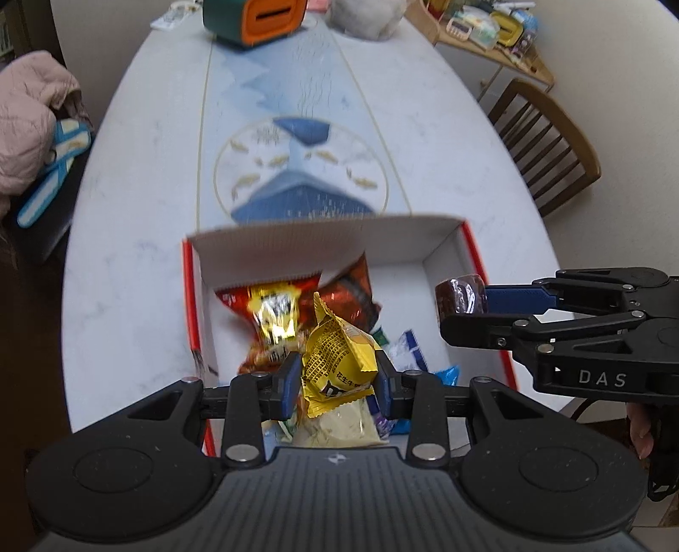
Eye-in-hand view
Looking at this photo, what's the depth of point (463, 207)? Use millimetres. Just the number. 474
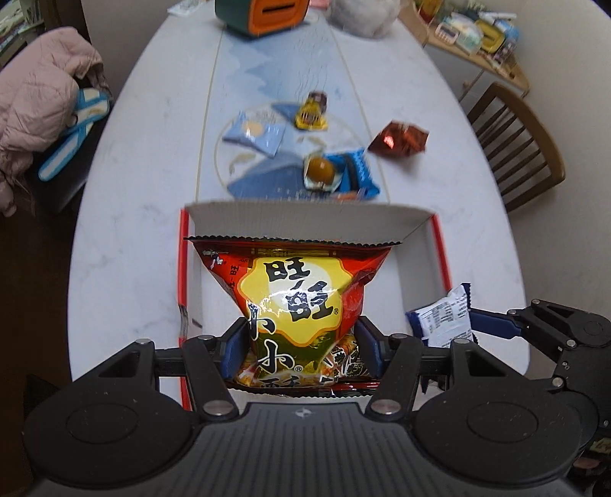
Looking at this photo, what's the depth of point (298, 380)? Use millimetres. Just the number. 123
